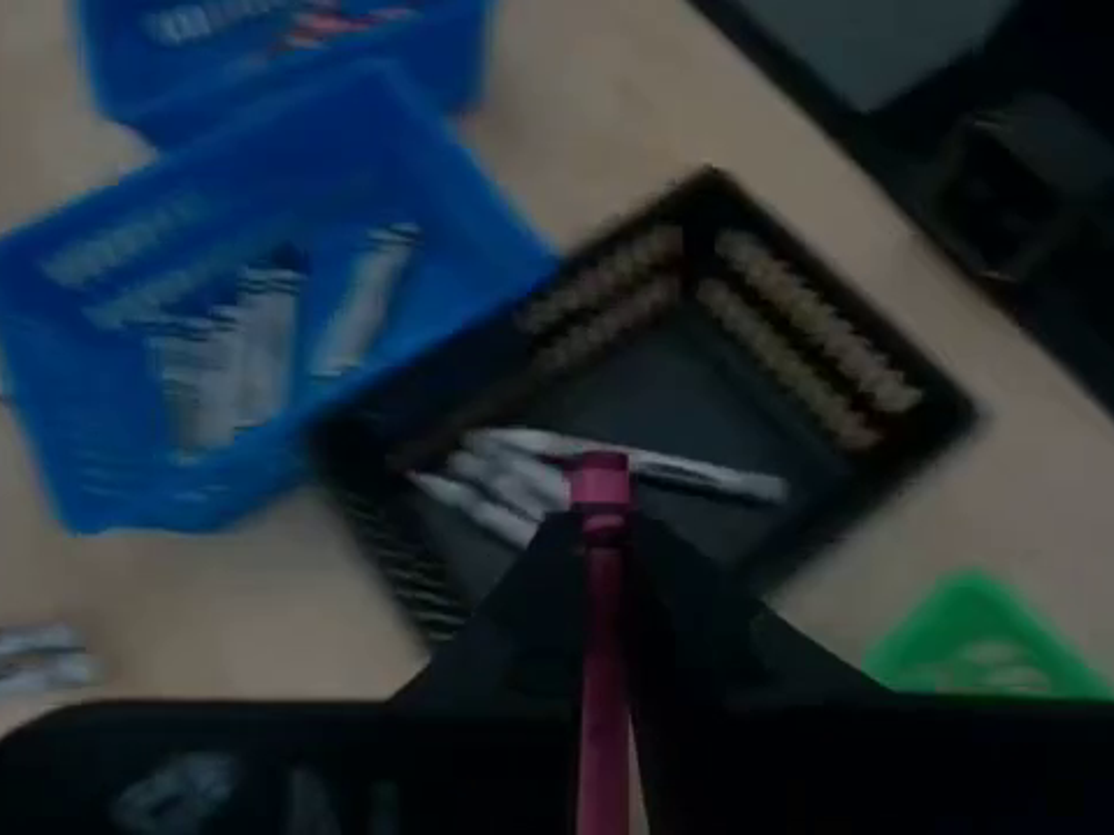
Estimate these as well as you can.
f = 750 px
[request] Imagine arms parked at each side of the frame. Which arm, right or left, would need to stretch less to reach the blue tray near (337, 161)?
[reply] Left.
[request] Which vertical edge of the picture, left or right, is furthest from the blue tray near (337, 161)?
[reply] Right.
